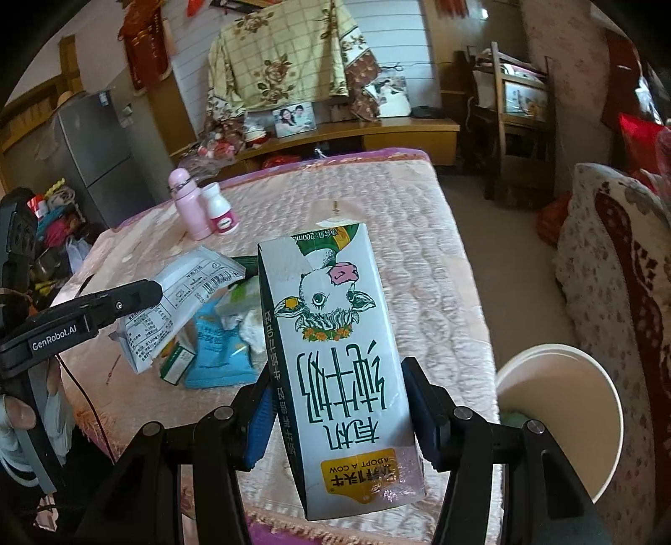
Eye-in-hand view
width check, the milk carton vs 80 millimeters: is it wider -> No.
Can you tell how far the milk carton is from the camera, in millimeters? Number only. -> 89
